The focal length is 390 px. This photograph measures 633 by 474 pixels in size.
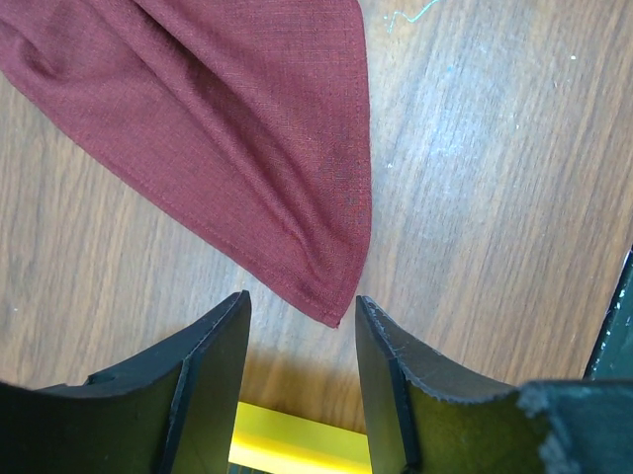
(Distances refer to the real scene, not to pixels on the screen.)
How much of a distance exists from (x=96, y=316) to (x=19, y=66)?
16.0 cm

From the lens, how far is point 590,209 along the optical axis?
23.0 centimetres

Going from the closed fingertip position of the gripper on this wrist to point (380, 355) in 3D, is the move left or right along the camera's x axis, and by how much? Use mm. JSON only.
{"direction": "right", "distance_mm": 22}

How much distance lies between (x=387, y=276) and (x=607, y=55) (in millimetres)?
181

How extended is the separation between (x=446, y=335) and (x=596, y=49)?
0.622ft

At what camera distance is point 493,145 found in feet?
0.75

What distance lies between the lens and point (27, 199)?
0.808 feet

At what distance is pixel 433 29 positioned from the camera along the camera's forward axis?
223 mm

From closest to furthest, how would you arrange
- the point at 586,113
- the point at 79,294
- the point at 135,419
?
the point at 135,419 < the point at 586,113 < the point at 79,294

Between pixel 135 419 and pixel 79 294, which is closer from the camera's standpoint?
pixel 135 419

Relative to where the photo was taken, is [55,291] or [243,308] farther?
[55,291]

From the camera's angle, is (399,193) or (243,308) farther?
(399,193)

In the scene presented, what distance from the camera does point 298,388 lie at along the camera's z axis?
0.25 metres

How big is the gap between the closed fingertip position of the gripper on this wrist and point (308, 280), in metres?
0.10

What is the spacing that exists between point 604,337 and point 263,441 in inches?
8.51

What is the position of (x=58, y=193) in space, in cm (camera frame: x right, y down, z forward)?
(-17.0, -3.0, 24.5)

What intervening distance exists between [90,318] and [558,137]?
31.6cm

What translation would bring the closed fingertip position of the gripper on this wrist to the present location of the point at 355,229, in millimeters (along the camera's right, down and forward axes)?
(28, -31, 90)

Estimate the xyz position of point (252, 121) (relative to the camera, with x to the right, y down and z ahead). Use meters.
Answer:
(-0.043, -0.072, 0.233)

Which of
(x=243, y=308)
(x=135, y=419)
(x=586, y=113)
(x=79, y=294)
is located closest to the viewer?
(x=135, y=419)

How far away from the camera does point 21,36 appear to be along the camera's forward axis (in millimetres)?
228

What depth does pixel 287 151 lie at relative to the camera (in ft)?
0.77

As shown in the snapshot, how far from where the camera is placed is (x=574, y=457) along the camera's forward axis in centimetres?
3.0

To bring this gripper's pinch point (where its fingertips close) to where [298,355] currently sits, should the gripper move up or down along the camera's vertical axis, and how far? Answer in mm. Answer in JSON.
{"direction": "down", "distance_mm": 50}

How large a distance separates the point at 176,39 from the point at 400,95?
138 millimetres

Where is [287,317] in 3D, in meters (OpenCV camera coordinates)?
(-0.023, 0.050, 0.247)

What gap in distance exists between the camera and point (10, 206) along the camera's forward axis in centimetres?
24.7
